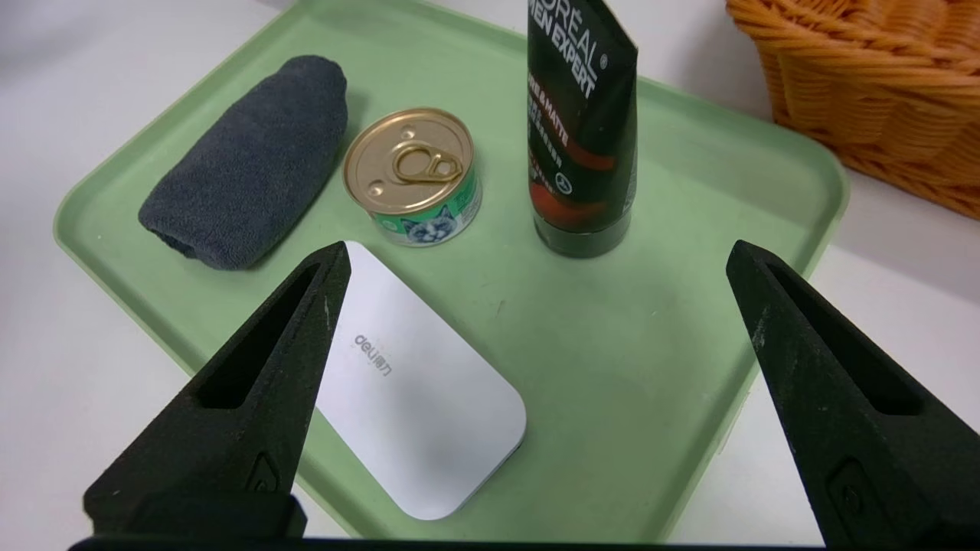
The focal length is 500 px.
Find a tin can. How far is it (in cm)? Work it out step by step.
Pixel: (409, 174)
Edges: (399, 112), (423, 246)
Span in the image = √((423 - 399)² + (246 - 112)²) = 136 px
Actual span ≈ 7.1 cm
Distance = focal length · actual span / span in the image = 500 · 7.1 / 136 = 26.1 cm
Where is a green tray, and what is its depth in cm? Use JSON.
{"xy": [610, 334], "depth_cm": 22.4}
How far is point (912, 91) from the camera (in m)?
0.169
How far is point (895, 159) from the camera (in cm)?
21.8
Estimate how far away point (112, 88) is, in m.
0.375
